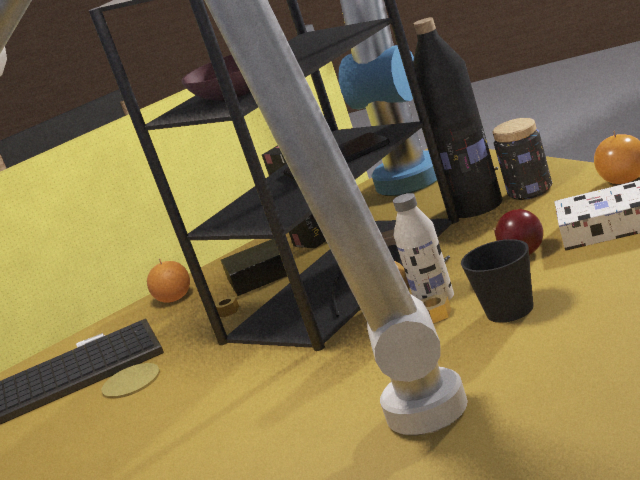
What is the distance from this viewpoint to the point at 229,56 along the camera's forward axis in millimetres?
1580

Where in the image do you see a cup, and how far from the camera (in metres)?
[501, 284], 1.397 metres

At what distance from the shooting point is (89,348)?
1.73 metres

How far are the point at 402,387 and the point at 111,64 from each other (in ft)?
1.92

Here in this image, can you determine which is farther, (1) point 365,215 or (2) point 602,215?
(2) point 602,215

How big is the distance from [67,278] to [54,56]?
12.151 feet

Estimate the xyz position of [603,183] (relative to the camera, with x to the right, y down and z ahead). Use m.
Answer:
(0.435, -0.087, 1.742)

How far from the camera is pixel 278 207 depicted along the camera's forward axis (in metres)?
1.57

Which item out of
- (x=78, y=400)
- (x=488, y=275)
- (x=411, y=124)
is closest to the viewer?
(x=488, y=275)

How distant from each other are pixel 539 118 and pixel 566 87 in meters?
0.35

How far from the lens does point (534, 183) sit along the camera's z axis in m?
1.76

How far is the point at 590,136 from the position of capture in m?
4.11

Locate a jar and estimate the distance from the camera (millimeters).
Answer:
[522, 159], 1748 millimeters

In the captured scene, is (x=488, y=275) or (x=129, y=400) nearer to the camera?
(x=488, y=275)

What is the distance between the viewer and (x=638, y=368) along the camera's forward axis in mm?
1235

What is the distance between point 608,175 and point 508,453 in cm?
66.0

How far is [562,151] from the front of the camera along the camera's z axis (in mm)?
4061

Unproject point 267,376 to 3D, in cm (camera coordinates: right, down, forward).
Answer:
(-6.9, 18.0, 149.8)

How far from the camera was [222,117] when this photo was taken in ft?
4.68
